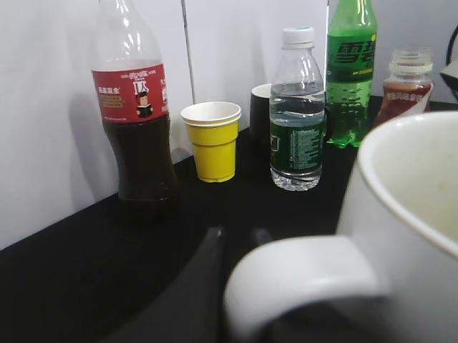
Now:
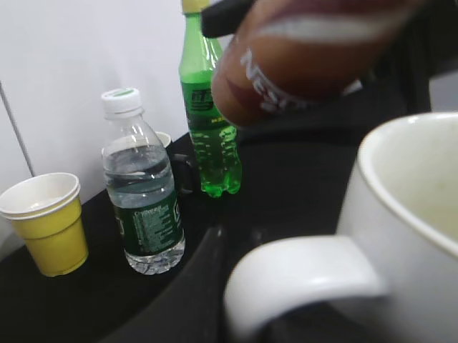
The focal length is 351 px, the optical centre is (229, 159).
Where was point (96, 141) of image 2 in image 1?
[236, 89]
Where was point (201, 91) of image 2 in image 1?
[349, 44]
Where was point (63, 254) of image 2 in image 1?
[221, 164]
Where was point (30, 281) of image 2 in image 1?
[191, 183]
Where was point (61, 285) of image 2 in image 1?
[218, 188]
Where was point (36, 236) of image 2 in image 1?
[204, 143]
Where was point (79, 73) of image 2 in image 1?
[235, 27]
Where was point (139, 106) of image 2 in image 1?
[312, 40]
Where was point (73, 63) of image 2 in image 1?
[232, 17]
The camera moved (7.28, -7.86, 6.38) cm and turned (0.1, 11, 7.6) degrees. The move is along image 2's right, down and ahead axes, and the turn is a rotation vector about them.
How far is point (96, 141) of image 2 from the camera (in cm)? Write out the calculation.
In image 1: (236, 89)
Lens distortion: small
With the camera's turn undone = (236, 89) rotated by (-0.1, -11, -7.6) degrees = (159, 93)
Parallax in x = 159 − 96 = 63 px
Pixels from centre = 159 − 229 = -70 px
Depth = (focal length × move right − pixels from centre × move ahead) ÷ parallax = (351 × 7.28 − (-70) × 6.38) ÷ 63 = (2555.28 − (-446.6)) ÷ 63 = 3001.88 ÷ 63 = 47.6 cm
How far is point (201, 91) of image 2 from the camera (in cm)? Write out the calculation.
In image 1: (349, 44)
Lens distortion: small
With the camera's turn undone = (349, 44) rotated by (-0.1, -11, -7.6) degrees = (262, 39)
Parallax in x = 262 − 201 = 61 px
Pixels from centre = 262 − 229 = 33 px
Depth = (focal length × move right − pixels from centre × move ahead) ÷ parallax = (351 × 7.28 − 33 × 6.38) ÷ 61 = (2555.28 − 210.54) ÷ 61 = 2344.74 ÷ 61 = 38.4 cm
